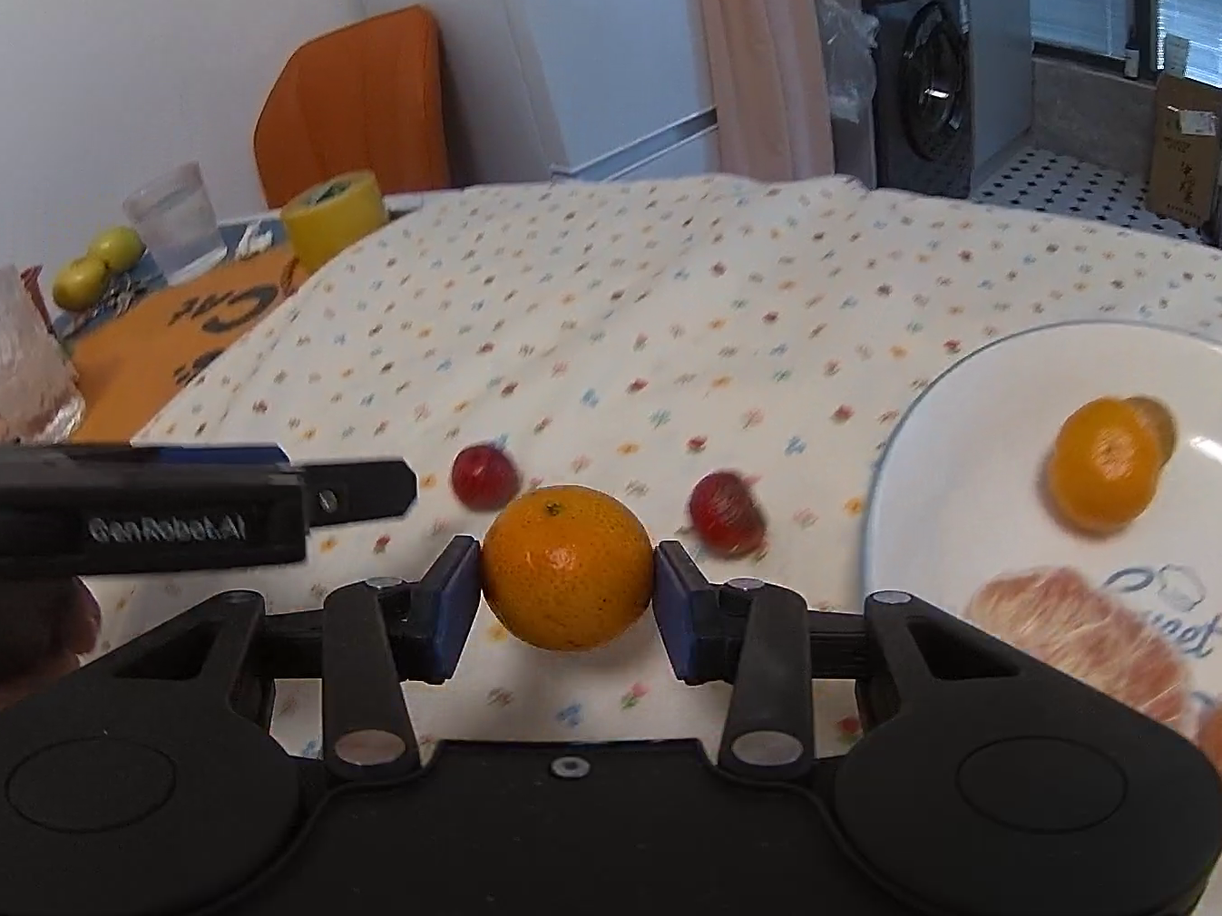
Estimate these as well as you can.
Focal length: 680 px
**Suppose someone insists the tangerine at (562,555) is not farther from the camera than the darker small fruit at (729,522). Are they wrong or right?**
right

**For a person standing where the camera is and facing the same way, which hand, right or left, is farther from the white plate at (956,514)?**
left

